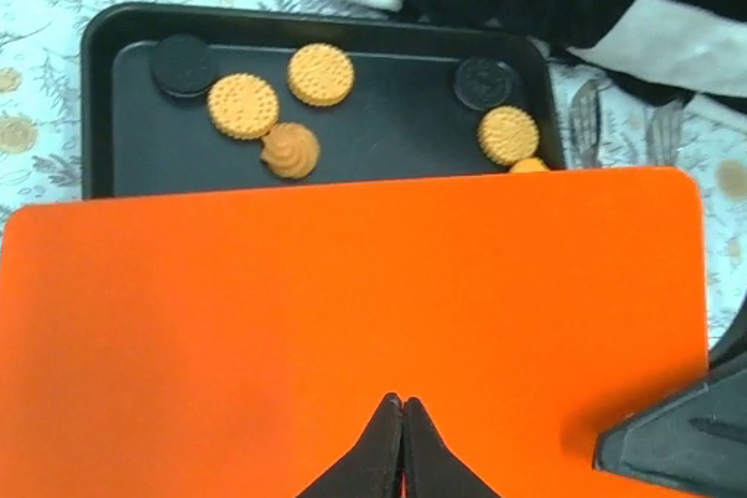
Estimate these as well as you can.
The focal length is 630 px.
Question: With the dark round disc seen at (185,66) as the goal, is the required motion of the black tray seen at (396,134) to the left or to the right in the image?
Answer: left

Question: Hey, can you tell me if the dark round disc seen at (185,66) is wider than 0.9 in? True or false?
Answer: true

